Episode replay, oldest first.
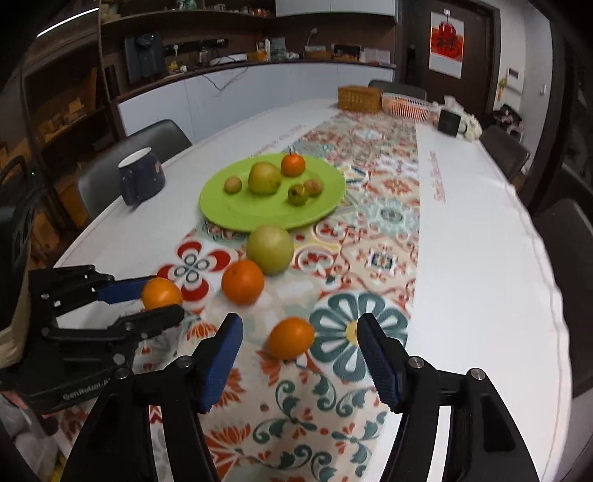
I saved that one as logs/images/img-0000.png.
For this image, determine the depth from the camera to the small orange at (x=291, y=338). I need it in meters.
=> 0.162 m
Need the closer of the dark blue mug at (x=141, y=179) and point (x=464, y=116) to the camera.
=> the dark blue mug at (x=141, y=179)
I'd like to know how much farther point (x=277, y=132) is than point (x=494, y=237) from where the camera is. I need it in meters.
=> 0.300 m
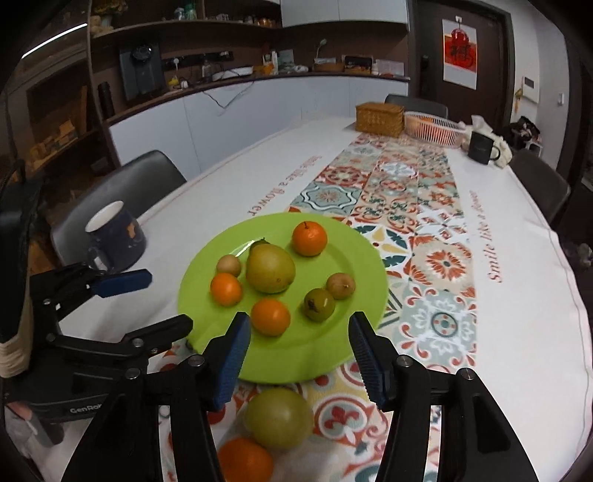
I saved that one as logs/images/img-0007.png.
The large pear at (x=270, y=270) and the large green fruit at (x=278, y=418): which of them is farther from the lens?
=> the large pear
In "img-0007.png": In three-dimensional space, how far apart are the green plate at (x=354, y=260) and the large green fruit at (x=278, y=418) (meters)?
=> 0.177 m
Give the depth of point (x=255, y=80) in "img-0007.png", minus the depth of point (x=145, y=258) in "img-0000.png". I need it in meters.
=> 0.843 m
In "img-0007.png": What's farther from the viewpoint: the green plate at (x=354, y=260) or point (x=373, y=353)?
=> the green plate at (x=354, y=260)
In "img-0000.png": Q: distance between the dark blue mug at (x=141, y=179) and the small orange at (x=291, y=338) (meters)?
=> 0.391 m
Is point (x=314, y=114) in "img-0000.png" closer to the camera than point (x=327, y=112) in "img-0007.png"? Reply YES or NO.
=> YES
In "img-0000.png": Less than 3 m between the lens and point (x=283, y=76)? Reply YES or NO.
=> YES
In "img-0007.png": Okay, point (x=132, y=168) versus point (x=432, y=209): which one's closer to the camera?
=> point (x=432, y=209)
